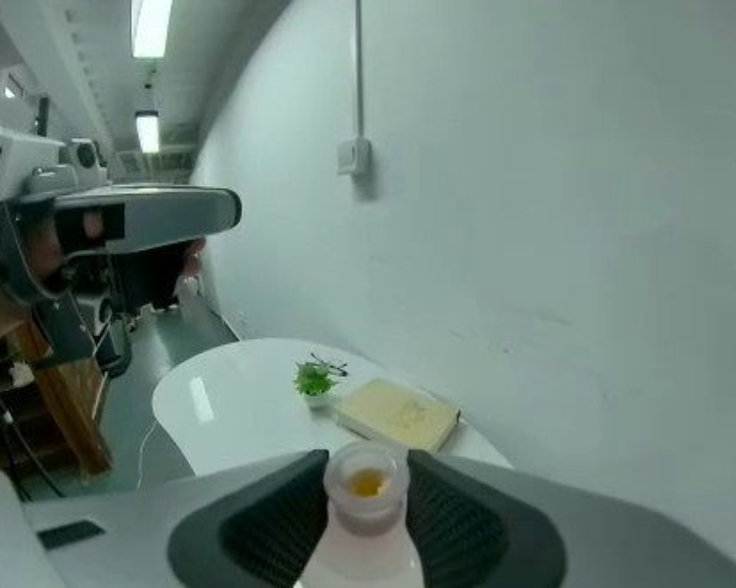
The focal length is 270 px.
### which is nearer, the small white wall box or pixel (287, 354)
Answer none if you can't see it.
Going with the small white wall box.

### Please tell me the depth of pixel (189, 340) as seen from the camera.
2.563 m, roughly.

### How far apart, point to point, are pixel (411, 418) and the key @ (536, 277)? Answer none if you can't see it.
none

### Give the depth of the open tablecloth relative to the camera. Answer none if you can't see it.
none

